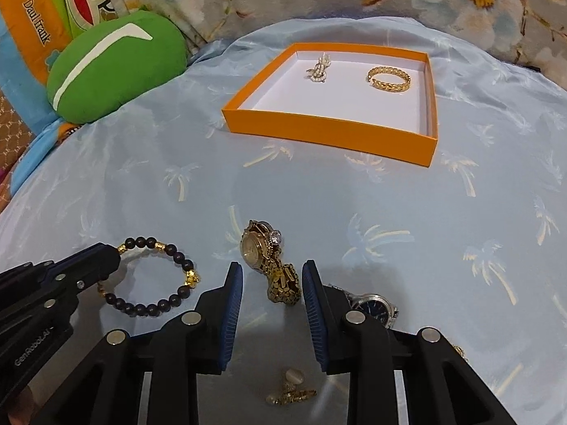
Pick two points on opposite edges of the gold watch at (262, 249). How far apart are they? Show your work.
Physical size ≈ 5.4 cm
Edge pixels: (251, 219), (284, 303)
Apparent size = sqrt((284 - 251)^2 + (303 - 219)^2) = 90 px
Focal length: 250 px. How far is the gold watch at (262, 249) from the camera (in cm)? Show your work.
Depth = focal length * physical size / apparent size = 250 * 5.4 / 90 = 15.0 cm
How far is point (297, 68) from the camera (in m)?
0.335
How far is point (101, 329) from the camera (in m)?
0.134
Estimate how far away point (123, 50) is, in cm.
39.1
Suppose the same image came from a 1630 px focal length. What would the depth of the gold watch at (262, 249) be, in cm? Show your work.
Depth = focal length * physical size / apparent size = 1630 * 5.4 / 90 = 97.8 cm
